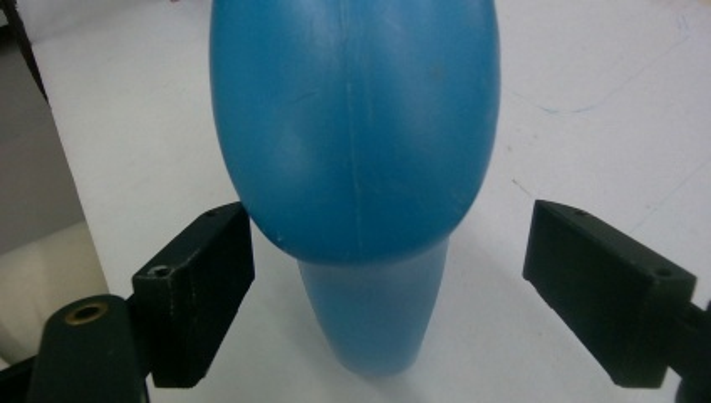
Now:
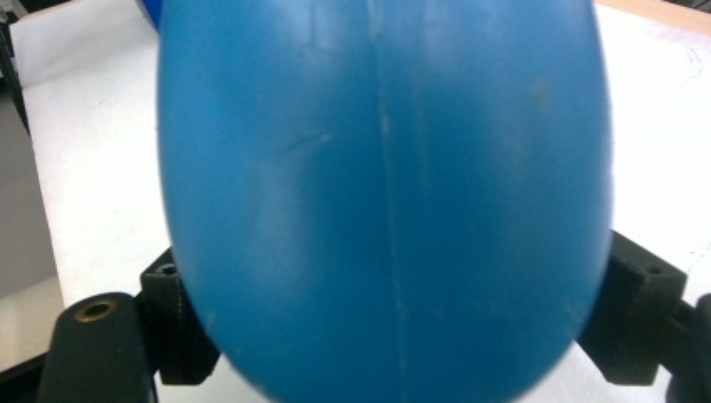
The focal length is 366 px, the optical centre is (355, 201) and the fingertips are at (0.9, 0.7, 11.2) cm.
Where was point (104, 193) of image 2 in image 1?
[121, 146]
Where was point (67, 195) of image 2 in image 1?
[87, 147]
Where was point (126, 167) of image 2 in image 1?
[139, 122]
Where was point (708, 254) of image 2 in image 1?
[661, 208]
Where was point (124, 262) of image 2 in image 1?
[144, 208]
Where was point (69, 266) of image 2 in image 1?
[95, 211]
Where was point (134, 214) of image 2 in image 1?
[150, 165]
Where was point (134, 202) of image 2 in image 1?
[149, 154]
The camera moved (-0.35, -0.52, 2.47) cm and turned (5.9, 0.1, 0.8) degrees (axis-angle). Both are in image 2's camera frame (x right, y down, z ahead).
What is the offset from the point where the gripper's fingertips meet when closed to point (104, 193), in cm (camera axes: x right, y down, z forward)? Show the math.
Match in image 1: (121, 146)
Lens distortion: small
Without the rotation = (121, 146) rotated by (-5.9, -0.1, -0.8) degrees = (122, 187)
Disparity in x = 122 - 104 = 18 px
Pixels from centre = 122 - 355 = -233 px
Depth = (focal length * move right - pixels from centre * move ahead) / disparity = (366 * (-0.35) - (-233) * 2.47) / 18 = (-128.1 - (-575.51)) / 18 = 447.41 / 18 = 24.9 cm
Right of the camera = (x - centre x) * depth / focal length = (104 - 355) * 24.9 / 366 = -17.1 cm
Down from the camera = (y - centre y) * depth / focal length = (193 - 201) * 24.9 / 366 = -0.5 cm
Offset = (right, down, depth) - fingertips = (-17.1, -0.5, 24.9) - (0.9, 0.7, 11.2) = (-18.0, -1.2, 13.7) cm
Between the fingers? no
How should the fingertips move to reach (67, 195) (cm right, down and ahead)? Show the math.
Match in image 1: (87, 147)
Lens distortion: small
Without the rotation = (87, 147) rotated by (-5.9, -0.1, -0.8) degrees = (88, 189)
Disparity in x = 88 - 67 = 21 px
Pixels from centre = 88 - 355 = -267 px
Depth = (focal length * move right - pixels from centre * move ahead) / disparity = (366 * (-0.35) - (-267) * 2.47) / 21 = (-128.1 - (-659.49)) / 21 = 531.39 / 21 = 25.3 cm
Right of the camera: about -20.1 cm
Down from the camera: about -0.4 cm
Offset = (right, down, depth) - fingertips = (-20.1, -0.4, 25.3) - (0.9, 0.7, 11.2) = (-21.0, -1.1, 14.1) cm
Between the fingers? no
